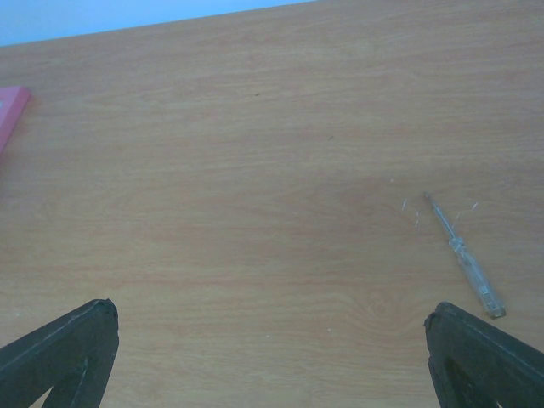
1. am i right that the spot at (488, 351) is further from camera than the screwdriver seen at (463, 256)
No.
